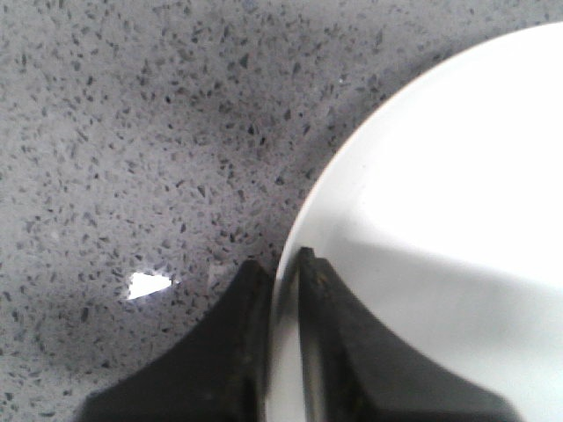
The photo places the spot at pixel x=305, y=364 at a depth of 4.5 inches.
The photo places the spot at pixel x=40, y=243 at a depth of 5.0 inches.
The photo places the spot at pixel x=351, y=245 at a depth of 5.2 inches.
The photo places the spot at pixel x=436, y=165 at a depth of 5.2 inches.
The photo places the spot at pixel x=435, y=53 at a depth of 5.1 inches.
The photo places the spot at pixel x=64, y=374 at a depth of 4.9 inches.
